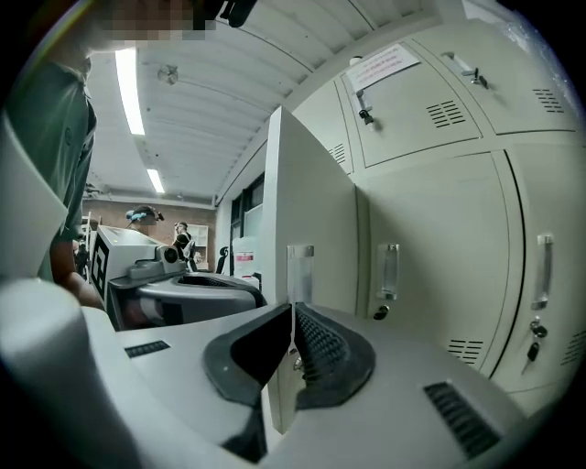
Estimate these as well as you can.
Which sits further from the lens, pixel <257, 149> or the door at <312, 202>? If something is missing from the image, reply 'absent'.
pixel <257, 149>
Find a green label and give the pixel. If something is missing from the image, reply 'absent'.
absent
